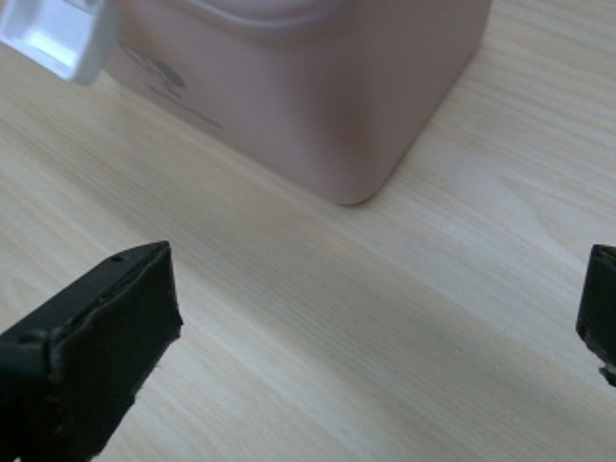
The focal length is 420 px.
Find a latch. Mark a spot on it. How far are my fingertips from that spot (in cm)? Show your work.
Where the fingertips would meet: at (372, 262), depth ≈ 11.2 cm
Latch: at (56, 31), depth ≈ 14.9 cm
Ahead = object depth - fingertip depth = 14.9 - 11.2 = 3.7 cm
Right of the fingertips ≈ -11.0 cm
Down from the fingertips ≈ -8.0 cm
Total distance = √(ahead² + right² + down²) = √(3.7² + (-11.0)² + (-8.0)²) = 14.1 cm
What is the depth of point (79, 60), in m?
0.144
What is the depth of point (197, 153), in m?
0.250
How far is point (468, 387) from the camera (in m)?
0.182
